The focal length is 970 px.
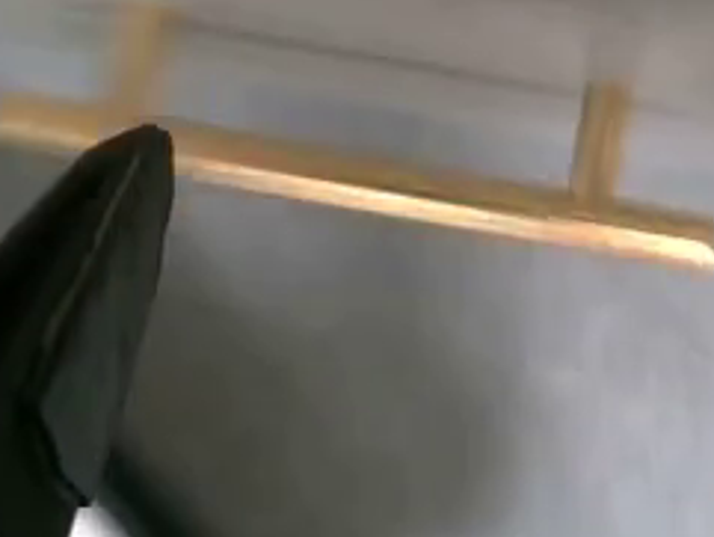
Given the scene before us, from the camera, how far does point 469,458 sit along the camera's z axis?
596mm

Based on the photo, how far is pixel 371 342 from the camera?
0.600 m

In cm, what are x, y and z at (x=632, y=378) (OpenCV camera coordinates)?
(16.8, 6.7, 58.2)

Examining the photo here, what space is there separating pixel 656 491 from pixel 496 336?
135 millimetres

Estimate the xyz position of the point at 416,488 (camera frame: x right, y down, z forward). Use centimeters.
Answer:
(3.8, 13.2, 60.3)

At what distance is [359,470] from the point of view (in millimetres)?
606

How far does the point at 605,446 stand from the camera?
585mm

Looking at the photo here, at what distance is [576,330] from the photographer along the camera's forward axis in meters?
0.585

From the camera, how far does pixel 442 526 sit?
599 mm

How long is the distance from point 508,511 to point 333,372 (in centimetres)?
13.5

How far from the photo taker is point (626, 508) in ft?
1.920

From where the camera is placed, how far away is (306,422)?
605mm

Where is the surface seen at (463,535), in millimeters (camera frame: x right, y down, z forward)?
(66, 160, 597)

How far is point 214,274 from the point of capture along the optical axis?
0.607 metres
